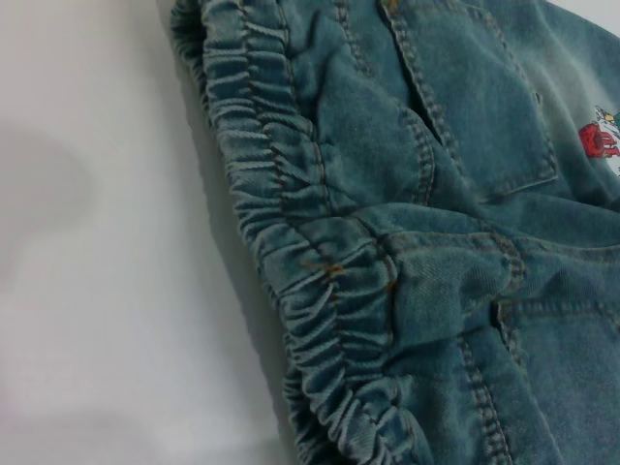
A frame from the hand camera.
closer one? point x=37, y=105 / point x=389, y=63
point x=37, y=105

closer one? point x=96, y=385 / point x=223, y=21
point x=96, y=385

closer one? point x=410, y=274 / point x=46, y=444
point x=46, y=444

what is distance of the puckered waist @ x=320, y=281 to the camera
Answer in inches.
10 inches

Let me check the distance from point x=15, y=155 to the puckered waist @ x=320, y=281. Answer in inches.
5 inches

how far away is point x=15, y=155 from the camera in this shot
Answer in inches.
10 inches

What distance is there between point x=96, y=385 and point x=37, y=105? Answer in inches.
5 inches

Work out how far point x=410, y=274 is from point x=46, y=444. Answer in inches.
6 inches

